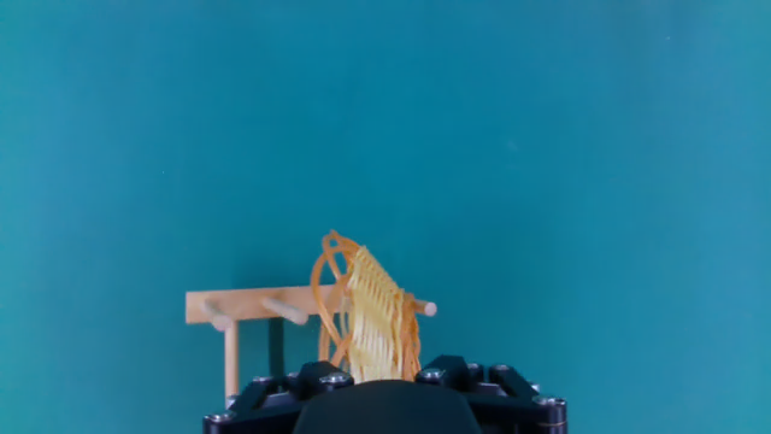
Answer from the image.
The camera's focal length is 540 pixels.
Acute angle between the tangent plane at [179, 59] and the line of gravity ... 90°
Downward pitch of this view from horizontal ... 78°
